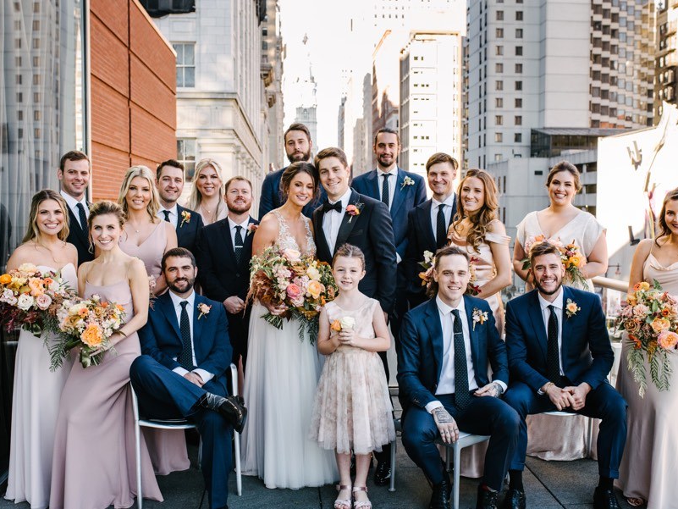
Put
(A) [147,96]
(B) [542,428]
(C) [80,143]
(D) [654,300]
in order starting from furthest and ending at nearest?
(A) [147,96] → (C) [80,143] → (B) [542,428] → (D) [654,300]

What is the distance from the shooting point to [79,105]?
8838mm

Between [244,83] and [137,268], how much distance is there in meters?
30.5

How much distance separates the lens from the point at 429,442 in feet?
14.8

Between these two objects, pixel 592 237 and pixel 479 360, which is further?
pixel 592 237

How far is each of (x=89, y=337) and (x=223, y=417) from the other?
1104 millimetres

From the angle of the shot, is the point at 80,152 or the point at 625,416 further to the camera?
the point at 80,152

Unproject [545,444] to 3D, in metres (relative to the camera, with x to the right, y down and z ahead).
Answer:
(1.85, 1.70, 5.67)

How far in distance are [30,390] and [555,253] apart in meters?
4.20

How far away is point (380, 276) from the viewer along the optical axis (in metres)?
5.31

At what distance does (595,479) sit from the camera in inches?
203

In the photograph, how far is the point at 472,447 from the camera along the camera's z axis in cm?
525

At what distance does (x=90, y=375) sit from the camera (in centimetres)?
482

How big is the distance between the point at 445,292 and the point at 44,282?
3004mm

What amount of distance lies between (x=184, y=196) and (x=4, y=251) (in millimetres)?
19208

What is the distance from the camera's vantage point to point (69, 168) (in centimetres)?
588

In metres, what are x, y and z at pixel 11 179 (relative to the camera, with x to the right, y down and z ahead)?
(-2.96, -0.68, 5.78)

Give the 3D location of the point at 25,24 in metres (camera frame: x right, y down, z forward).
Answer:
(-3.08, -2.26, 6.29)

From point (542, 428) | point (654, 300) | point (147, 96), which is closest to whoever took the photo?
point (654, 300)

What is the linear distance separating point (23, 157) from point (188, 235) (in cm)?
169

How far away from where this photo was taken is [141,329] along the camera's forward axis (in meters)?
5.13

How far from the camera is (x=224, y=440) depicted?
4564mm

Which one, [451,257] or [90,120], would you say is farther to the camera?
[90,120]
